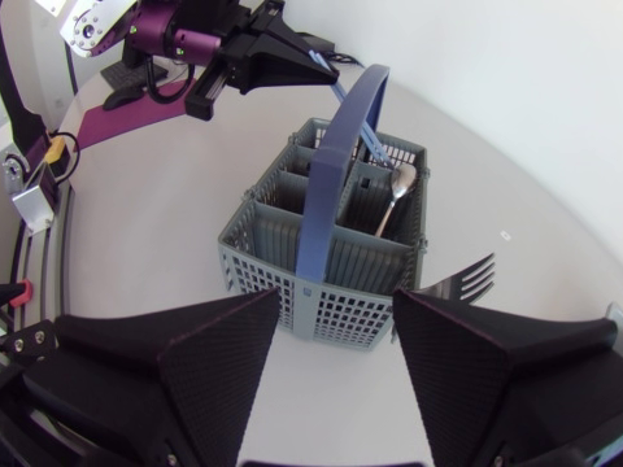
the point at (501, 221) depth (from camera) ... 0.428 metres
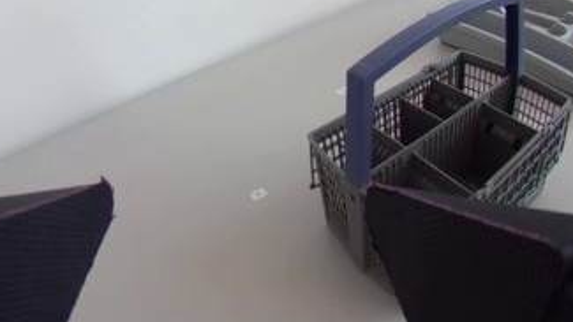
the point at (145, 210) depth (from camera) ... 0.483 metres
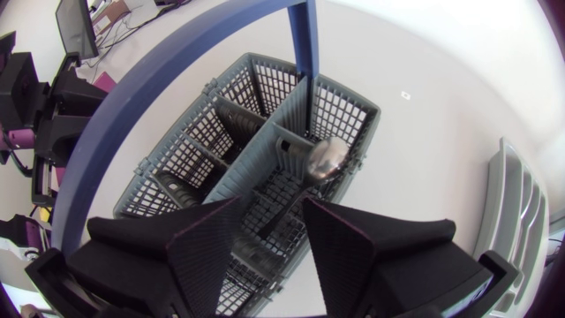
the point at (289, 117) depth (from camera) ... 0.186 metres
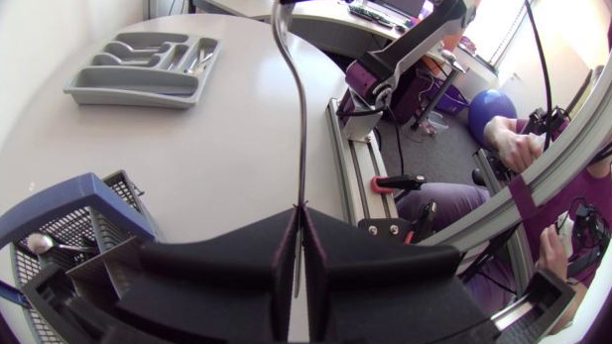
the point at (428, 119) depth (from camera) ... 1.803 metres
